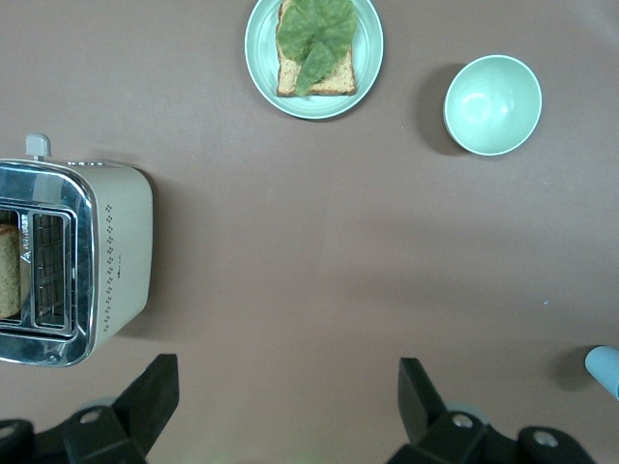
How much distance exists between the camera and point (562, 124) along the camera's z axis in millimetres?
575

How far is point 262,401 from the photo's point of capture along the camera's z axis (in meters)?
0.664

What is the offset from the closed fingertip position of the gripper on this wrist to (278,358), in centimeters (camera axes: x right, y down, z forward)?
(-4.9, 14.9, 48.4)

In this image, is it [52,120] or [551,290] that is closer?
[52,120]

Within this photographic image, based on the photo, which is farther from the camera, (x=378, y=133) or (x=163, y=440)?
(x=163, y=440)

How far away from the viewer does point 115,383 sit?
65.8cm

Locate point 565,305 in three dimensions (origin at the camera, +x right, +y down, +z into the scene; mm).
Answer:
(428, 118, 629)

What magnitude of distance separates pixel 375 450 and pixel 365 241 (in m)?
0.393

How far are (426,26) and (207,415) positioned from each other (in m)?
0.735

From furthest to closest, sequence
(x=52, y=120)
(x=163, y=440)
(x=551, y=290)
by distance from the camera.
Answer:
(x=163, y=440) → (x=551, y=290) → (x=52, y=120)

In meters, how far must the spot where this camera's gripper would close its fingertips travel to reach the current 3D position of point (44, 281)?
0.438

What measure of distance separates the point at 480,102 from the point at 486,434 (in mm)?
565

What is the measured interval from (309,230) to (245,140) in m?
0.174

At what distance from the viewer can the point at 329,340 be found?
0.642m

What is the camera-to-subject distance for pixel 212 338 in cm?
64.2

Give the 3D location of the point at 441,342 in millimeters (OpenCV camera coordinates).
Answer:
(222, 183, 642)

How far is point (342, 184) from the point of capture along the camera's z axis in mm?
593

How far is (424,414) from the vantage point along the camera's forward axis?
0.115 meters

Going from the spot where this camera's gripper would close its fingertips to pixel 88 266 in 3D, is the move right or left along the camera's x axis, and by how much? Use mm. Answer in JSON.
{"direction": "left", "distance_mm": 254}

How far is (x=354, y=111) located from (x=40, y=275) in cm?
47.9

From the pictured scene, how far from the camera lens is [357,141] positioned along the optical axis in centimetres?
58.1

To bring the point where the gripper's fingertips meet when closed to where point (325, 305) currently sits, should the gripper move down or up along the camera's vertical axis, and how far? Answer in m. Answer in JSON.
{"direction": "down", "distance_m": 0.055}

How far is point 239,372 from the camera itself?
2.145ft

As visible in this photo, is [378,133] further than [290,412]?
No

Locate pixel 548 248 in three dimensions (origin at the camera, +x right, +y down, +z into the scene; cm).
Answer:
(38.8, 2.1, 61.1)

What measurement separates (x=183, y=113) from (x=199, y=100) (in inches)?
1.30

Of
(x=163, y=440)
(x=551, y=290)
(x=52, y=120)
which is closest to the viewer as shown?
(x=52, y=120)
